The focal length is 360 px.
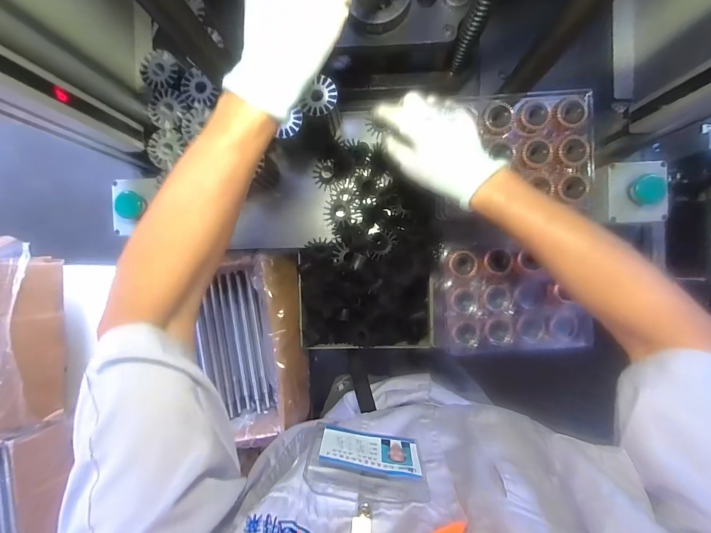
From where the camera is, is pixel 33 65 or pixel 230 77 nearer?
pixel 230 77

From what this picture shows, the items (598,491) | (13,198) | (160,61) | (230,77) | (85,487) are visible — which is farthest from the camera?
(13,198)

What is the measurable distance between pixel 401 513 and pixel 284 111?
32.1 centimetres

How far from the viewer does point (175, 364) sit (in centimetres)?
25.7

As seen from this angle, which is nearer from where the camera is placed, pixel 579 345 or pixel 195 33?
pixel 195 33

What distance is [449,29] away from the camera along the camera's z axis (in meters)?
0.43

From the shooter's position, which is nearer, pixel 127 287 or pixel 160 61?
pixel 127 287

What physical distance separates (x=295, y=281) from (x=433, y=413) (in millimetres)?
289

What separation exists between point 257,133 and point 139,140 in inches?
11.55

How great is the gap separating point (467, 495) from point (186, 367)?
241 mm

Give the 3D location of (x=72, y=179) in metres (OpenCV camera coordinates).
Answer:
(-1.373, -0.424, 1.743)

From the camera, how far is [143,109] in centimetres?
48.3

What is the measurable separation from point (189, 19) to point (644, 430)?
51.3cm

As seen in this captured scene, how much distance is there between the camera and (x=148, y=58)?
0.49 metres

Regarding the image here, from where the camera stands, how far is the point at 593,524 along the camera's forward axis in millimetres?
229

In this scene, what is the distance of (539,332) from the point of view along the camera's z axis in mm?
503

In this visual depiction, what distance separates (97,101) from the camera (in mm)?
409

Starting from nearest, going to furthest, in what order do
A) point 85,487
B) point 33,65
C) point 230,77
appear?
point 85,487 → point 230,77 → point 33,65

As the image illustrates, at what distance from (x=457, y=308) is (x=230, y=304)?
0.39m

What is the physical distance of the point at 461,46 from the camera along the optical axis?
0.45m

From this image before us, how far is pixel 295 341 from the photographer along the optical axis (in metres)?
0.58

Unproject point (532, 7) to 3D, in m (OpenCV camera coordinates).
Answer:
(0.252, -0.369, 0.512)

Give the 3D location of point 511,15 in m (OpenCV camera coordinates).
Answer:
(0.232, -0.373, 0.534)
